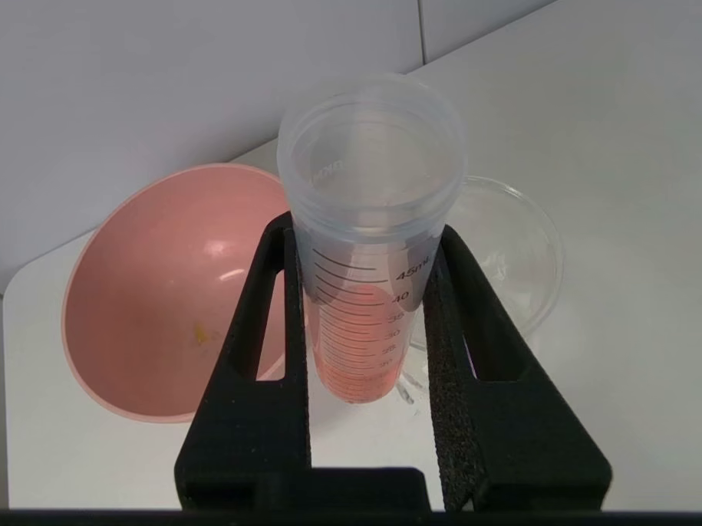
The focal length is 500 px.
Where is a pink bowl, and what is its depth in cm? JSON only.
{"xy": [158, 275], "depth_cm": 32.2}
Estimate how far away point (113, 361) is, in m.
0.28
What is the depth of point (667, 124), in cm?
31.8
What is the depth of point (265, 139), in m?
0.40
